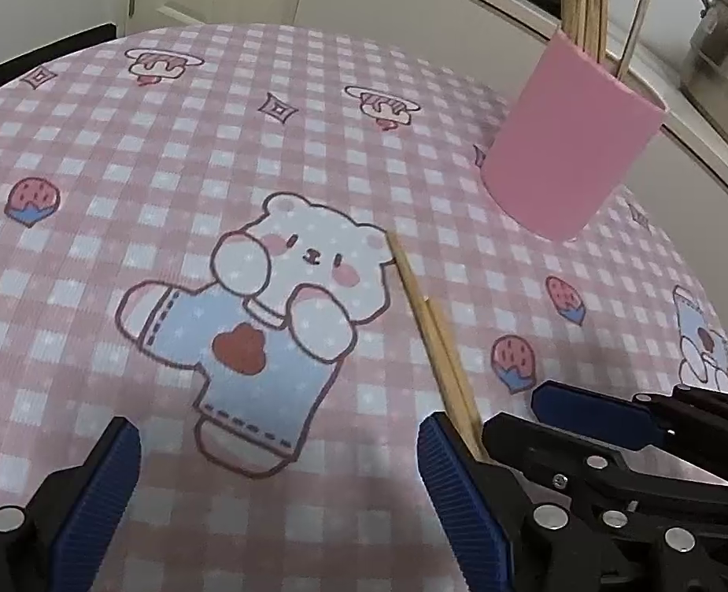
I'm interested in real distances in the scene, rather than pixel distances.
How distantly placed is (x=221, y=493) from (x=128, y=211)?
0.410ft

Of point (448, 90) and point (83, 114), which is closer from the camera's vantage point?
point (83, 114)

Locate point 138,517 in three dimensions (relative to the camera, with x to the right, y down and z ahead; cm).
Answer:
(-6.5, 6.7, 12.4)

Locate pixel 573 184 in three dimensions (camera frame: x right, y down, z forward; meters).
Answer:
(0.119, -0.061, 0.252)

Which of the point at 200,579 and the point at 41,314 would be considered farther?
the point at 41,314

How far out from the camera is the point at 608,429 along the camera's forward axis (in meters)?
0.172

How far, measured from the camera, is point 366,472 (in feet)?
0.523

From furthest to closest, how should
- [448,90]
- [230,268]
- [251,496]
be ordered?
1. [448,90]
2. [230,268]
3. [251,496]

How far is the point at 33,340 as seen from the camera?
0.142 meters

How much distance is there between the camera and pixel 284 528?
0.139m

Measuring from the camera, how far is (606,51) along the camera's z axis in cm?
25.4

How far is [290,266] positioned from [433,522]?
0.380 feet

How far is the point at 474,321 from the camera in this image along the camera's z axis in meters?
0.219

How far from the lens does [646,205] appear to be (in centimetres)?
48.6

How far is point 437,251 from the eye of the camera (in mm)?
239

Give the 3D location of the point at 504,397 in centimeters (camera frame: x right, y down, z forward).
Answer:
(6.0, 4.2, 19.9)

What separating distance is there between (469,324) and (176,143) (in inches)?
6.57

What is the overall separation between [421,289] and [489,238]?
0.218 ft

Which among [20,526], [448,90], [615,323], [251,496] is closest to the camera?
[20,526]

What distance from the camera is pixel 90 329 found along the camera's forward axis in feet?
0.502

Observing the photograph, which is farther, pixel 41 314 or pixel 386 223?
pixel 386 223

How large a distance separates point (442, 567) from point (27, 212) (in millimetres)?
215

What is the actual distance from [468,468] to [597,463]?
64 mm
